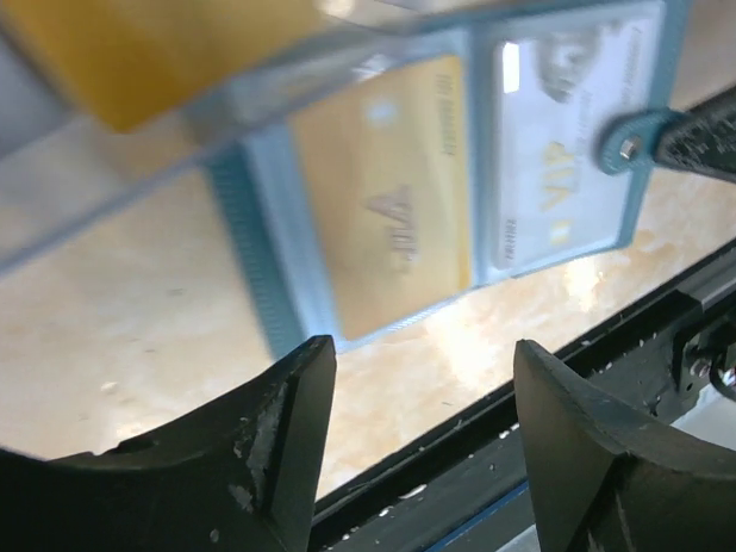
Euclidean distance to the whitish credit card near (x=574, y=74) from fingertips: 10.5 cm.
